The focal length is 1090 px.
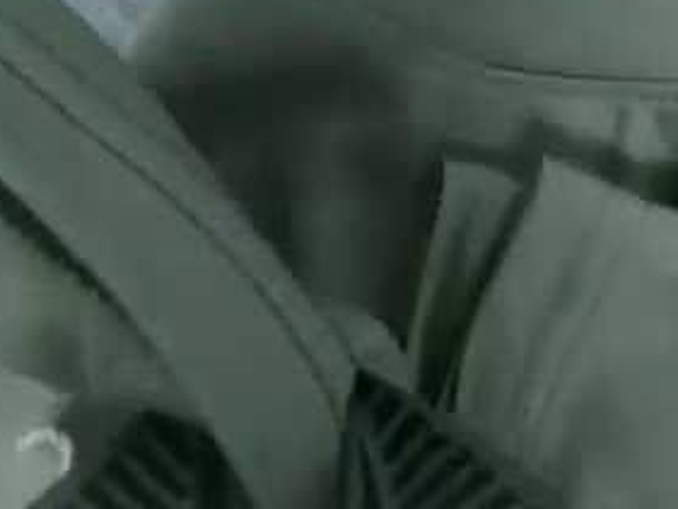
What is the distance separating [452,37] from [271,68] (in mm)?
30

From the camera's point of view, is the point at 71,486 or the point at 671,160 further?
the point at 671,160

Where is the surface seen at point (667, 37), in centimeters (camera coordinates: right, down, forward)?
(5.2, -3.4, 16.9)

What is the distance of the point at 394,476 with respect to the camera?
0.109m

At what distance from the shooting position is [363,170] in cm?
18.2

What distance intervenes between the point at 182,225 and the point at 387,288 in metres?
0.073

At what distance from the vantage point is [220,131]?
18.3 centimetres

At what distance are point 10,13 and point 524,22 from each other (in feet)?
0.291

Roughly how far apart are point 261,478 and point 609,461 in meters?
0.084

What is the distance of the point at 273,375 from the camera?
11.8cm

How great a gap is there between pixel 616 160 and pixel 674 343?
32mm

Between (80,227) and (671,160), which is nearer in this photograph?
(80,227)

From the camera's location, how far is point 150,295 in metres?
0.113

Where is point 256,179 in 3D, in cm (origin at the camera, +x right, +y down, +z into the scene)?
(-1.4, -1.3, 18.4)

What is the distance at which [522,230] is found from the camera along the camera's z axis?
0.174m

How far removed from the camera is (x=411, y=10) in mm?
171

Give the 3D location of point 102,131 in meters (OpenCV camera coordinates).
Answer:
(-0.024, -0.013, 0.112)

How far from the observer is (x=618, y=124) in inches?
7.03

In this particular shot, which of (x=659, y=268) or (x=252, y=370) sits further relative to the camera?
(x=659, y=268)

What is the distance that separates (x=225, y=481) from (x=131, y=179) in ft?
0.110

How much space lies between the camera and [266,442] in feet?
0.384
